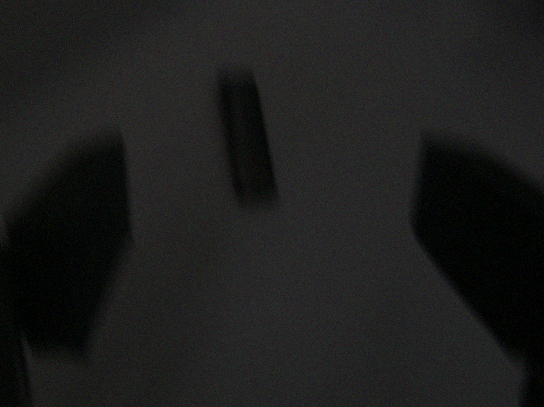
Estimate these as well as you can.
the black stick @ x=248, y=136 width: 1.8 centimetres.
